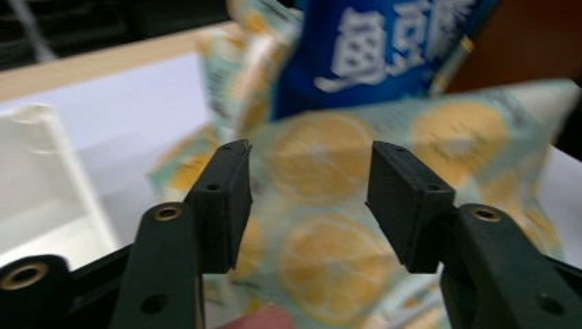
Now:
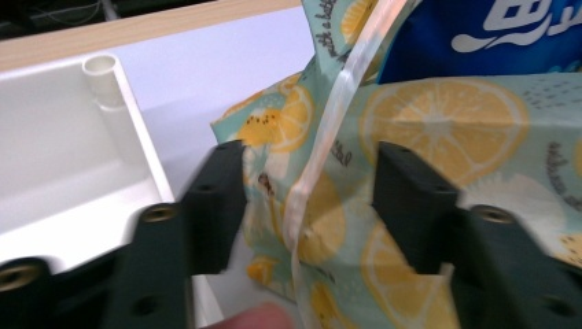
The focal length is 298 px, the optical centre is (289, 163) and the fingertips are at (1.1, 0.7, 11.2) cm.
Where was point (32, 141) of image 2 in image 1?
out of view
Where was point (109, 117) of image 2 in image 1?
[40, 159]
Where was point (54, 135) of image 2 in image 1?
out of view
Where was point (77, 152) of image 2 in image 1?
[13, 195]
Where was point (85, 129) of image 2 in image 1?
[19, 172]
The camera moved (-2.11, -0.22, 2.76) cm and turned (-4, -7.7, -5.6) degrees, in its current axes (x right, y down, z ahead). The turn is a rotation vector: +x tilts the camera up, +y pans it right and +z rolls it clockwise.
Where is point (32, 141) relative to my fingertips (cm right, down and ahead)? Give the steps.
Same point in image 1: out of view, so can't triangulate
Depth ≈ 17.2 cm
Right of the camera ≈ -15.0 cm
Down from the camera ≈ -1.3 cm
From the fingertips = (right, down, depth) − fingertips = (-15.0, -1.3, 17.2) − (1.1, 0.7, 11.2) = (-16.1, -2.0, 6.0) cm
Between the fingers? no
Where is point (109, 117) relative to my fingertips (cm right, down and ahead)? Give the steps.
Same point in image 1: (40, 159)
Lens distortion: small
With the camera's turn undone = (40, 159) rotated by (4, 7.7, 5.6) degrees = (103, 119)
Parallax in x = 103 − 109 = -6 px, too small to triangulate
Depth ≈ 17.9 cm
Right of the camera = (x − centre x) × depth / focal length = (109 − 289) × 17.9 / 298 = -10.8 cm
Down from the camera = (y − centre y) × depth / focal length = (117 − 163) × 17.9 / 298 = -2.8 cm
From the fingertips = (right, down, depth) − fingertips = (-10.8, -2.8, 17.9) − (1.1, 0.7, 11.2) = (-11.9, -3.5, 6.7) cm
Between the fingers? no
